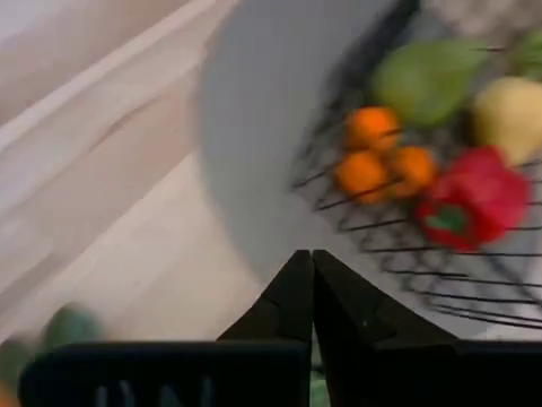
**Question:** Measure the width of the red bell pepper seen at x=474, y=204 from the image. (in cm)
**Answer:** roughly 8.6 cm

